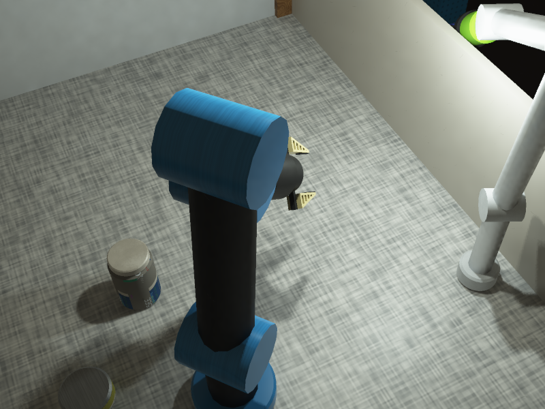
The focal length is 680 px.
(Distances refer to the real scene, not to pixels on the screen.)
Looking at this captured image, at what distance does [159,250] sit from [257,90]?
486mm

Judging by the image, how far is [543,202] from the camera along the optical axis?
1.089 metres

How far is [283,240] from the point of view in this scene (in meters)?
1.290

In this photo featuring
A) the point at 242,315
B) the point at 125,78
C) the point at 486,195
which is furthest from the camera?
the point at 125,78

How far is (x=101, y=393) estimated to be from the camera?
1.065 metres

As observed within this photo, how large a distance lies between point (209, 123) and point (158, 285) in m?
0.579

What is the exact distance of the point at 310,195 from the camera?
3.515 feet

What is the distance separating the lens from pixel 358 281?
4.021 ft

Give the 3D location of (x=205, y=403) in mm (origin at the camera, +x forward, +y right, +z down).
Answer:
(1050, -104, 308)

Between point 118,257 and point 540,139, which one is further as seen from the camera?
point 118,257

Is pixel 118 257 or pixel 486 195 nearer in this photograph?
pixel 486 195

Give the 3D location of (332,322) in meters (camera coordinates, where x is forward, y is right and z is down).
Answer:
(1.174, 0.104, 0.204)

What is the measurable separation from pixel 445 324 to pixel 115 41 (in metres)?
0.988

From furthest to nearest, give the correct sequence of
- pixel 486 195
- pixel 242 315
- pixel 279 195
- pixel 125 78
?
pixel 125 78 → pixel 486 195 → pixel 279 195 → pixel 242 315

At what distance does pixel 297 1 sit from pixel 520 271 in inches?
34.46

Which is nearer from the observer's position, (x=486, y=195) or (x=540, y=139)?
(x=540, y=139)

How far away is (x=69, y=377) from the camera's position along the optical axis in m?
1.084

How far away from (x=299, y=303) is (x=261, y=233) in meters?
0.172

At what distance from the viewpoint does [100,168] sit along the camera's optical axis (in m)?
1.424

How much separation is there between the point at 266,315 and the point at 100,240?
36.2 cm

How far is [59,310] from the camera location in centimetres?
120.5

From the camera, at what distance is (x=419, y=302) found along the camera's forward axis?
1195mm

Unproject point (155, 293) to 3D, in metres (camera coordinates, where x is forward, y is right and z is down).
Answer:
(1.192, -0.205, 0.156)
